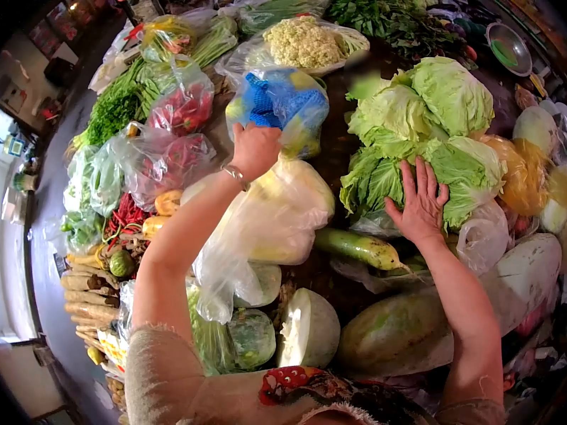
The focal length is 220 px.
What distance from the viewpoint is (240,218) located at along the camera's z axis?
397mm

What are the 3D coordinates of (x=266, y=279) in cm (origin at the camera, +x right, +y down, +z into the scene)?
(-3.4, 13.2, 41.9)

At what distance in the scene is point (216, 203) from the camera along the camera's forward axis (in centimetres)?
32.2

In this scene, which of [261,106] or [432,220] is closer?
[432,220]

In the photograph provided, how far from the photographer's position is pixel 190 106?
0.543 metres

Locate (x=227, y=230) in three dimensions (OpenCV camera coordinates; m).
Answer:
(-0.103, 0.033, 0.394)

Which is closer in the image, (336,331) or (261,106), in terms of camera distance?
(336,331)

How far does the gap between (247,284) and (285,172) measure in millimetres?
248

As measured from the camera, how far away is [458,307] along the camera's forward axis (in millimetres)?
226

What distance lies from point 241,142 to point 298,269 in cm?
30.4

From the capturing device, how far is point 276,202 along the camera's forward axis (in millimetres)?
419

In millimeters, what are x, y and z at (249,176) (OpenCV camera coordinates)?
(-54, -58, 343)

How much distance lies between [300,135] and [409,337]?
1.511 feet

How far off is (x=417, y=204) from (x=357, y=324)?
0.257 m

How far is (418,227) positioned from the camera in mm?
350

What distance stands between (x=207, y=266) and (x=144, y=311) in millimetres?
167

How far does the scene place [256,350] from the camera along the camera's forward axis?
36.3 cm

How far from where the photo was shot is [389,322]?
1.056 ft

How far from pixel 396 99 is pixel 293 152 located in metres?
0.254

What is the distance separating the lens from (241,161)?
1.127ft
